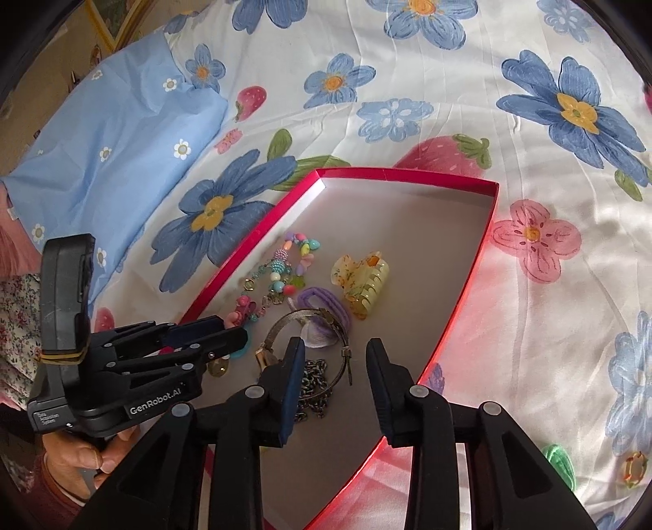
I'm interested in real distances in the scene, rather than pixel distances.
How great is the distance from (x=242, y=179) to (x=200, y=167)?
197 millimetres

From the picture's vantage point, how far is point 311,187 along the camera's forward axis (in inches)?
11.38

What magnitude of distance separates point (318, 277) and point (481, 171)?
0.620ft

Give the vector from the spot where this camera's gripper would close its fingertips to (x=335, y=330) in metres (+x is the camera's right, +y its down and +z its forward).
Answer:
(0.002, -0.004, 0.028)

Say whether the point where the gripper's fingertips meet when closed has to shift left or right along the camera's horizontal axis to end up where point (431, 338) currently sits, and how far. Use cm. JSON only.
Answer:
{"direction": "right", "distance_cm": 6.1}

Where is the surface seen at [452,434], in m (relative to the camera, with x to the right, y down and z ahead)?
(0.035, 0.044, 0.055)

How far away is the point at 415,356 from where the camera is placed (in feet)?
0.461

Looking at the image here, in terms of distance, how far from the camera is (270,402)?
7.5 cm

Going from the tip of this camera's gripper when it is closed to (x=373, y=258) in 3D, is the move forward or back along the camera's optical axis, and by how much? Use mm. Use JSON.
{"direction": "forward", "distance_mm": 38}

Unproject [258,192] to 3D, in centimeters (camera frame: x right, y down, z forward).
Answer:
(-9.8, -11.8, 32.0)

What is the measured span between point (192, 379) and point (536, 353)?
19.8 centimetres

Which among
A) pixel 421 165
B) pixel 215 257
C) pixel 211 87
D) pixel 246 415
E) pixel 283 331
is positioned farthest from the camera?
pixel 211 87

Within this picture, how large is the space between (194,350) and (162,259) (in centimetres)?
28.4

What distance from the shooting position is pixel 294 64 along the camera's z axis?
36.5 centimetres

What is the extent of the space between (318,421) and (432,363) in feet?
0.263

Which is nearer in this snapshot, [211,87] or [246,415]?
[246,415]

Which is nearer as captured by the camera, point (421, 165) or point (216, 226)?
point (421, 165)

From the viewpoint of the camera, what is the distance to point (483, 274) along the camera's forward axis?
0.152 meters

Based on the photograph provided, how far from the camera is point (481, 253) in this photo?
131mm

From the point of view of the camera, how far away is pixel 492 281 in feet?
0.483

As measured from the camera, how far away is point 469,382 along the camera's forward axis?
0.390 ft

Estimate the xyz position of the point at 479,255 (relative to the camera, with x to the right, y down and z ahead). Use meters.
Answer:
(0.087, -0.014, 0.128)

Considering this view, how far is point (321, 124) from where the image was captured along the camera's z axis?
0.346 m

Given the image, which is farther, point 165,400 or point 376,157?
point 376,157

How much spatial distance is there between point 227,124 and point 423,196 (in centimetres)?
55.9

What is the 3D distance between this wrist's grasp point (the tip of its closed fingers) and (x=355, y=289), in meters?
0.045

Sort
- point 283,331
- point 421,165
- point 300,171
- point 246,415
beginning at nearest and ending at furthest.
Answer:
1. point 246,415
2. point 283,331
3. point 421,165
4. point 300,171
